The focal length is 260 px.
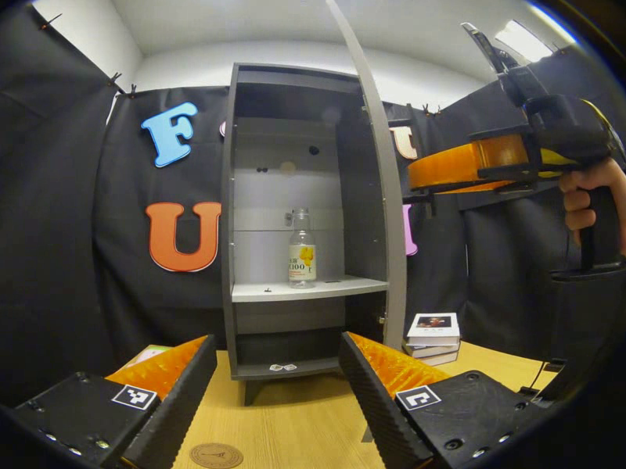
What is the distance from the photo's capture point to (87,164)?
25.16 inches

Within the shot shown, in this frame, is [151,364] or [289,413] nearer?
[151,364]

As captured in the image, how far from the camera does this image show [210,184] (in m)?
0.915

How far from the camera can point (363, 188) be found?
665mm

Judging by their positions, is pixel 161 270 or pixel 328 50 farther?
pixel 328 50

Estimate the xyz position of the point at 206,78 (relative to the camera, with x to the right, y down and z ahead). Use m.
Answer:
(-0.681, -1.192, 1.256)

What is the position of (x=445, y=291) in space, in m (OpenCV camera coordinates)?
(0.663, 0.318, 1.094)

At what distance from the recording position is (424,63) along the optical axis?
1.527 meters

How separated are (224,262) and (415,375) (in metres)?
0.418

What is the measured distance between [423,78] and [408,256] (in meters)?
1.661

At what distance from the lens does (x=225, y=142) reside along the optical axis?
0.460 m

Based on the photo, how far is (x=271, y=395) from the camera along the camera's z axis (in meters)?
0.550

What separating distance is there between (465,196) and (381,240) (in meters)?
0.774

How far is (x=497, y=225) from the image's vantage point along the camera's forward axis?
95.0cm

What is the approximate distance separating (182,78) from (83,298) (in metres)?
1.635

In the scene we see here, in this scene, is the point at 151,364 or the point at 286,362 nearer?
the point at 151,364

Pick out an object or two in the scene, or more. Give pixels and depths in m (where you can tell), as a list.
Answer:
- grey cabinet (289, 177): 0.783 m
- round brown coaster (217, 456)
- clear bottle (301, 249)

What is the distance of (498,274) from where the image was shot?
940 mm
